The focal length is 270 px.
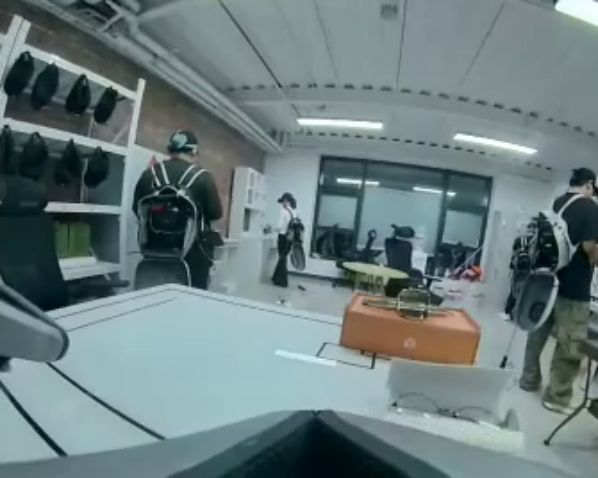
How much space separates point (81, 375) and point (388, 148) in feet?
17.33

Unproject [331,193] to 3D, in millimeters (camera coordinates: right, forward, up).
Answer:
(602, 5105, 873)

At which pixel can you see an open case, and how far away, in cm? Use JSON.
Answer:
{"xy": [457, 398], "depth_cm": 26.6}

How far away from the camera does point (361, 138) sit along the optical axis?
4940 millimetres

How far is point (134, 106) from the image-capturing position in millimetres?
1809

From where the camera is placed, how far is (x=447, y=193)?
15.006 feet

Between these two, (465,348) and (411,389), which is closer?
(411,389)

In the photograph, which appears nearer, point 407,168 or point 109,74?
point 109,74

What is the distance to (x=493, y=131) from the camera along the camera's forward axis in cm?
341.5

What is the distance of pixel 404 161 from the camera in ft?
15.58

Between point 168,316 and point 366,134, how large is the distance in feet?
16.32

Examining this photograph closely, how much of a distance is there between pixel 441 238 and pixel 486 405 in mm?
4986

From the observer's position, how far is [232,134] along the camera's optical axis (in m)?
4.41

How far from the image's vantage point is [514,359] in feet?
6.75

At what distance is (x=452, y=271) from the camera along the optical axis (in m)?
4.60

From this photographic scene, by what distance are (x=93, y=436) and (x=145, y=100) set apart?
3.36 metres

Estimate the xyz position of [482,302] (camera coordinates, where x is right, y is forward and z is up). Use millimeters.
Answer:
(3426, 4253, -1107)

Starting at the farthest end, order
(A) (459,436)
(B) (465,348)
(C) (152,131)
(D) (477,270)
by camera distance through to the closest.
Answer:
(D) (477,270)
(C) (152,131)
(B) (465,348)
(A) (459,436)
